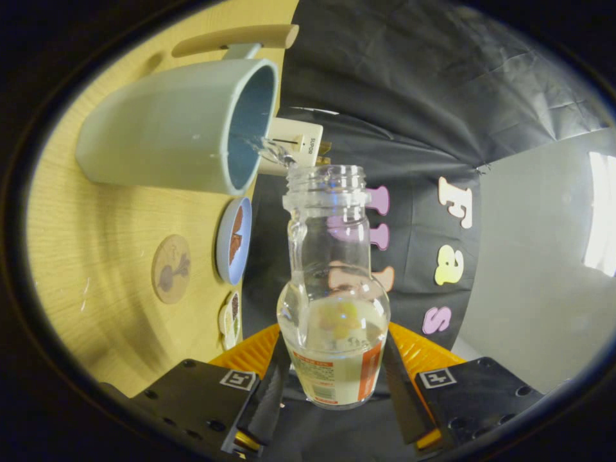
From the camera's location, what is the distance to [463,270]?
102.4 centimetres

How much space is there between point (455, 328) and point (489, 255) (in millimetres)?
687

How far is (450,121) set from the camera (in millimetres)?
693

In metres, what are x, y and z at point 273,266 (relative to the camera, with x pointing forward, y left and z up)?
(0.800, 0.138, -0.156)

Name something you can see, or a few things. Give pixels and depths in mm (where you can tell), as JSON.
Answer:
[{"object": "white box", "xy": [296, 144], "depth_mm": 373}, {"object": "clear glass bottle", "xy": [332, 270]}, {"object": "round wooden coaster", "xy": [172, 267]}, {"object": "wooden stick-like handle", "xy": [232, 39]}, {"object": "pale grey-blue cup", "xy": [181, 131]}, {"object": "light wood table", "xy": [91, 257]}]

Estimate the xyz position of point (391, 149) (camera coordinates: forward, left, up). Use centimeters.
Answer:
(93.6, -40.8, 48.1)

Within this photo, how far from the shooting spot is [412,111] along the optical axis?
2.234ft

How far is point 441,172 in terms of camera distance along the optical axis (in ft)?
3.358

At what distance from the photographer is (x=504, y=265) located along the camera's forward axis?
101.9 centimetres

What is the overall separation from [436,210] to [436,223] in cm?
8.8

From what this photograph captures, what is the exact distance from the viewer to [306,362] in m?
0.092

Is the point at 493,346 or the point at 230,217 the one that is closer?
the point at 230,217

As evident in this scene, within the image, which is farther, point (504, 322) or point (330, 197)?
point (504, 322)

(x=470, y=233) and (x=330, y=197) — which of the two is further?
(x=470, y=233)

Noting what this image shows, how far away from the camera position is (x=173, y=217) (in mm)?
242

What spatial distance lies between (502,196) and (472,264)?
0.678m

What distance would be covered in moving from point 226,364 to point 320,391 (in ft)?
0.220

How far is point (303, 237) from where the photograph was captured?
0.094 meters
